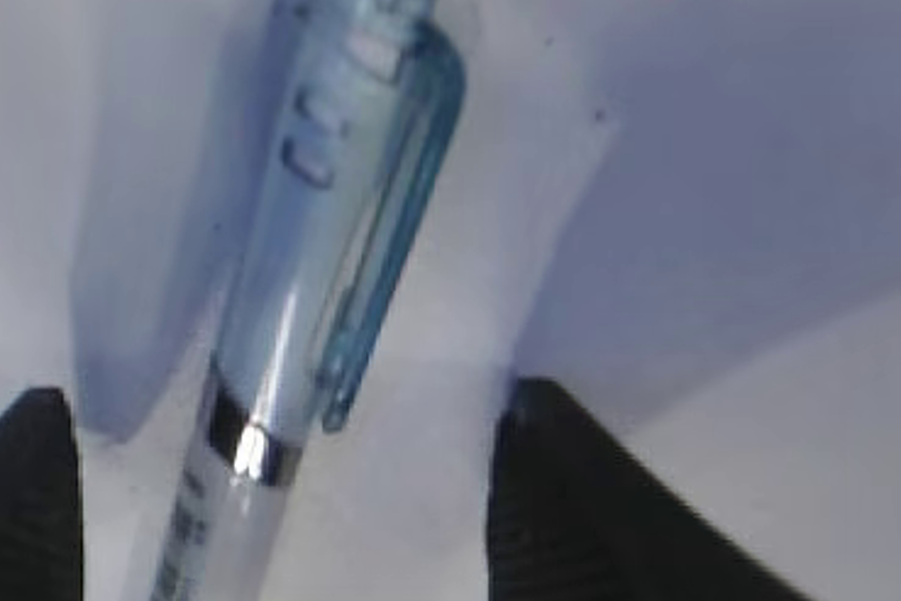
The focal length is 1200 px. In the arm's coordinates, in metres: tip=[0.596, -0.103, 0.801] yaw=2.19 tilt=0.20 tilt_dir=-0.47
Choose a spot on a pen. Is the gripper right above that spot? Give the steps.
Pen: pixel (372, 101)
Spot straight below the gripper: (276, 416)
Gap right in the picture ~ 0.008 m
Gap up in the picture ~ 0.036 m
Picture right, in the arm's axes = (cos(yaw), sin(yaw)) = (cos(2.19), sin(2.19)) = (-0.580, 0.814)
Picture up, in the arm's axes = (-sin(yaw), cos(yaw)) = (-0.814, -0.580)
Move = gap right * picture right + gap up * picture up = 0.008 * (-0.580, 0.814) + 0.036 * (-0.814, -0.580) = (-0.034, -0.014) m
Target = tip + move = (0.596, -0.103) + (-0.034, -0.014) = (0.562, -0.117) m
Length of the move = sqrt((-0.034)**2 + (-0.014)**2) = 0.037 m
Lined up (within 0.02 m)? 0.037 >= 0.02, so no
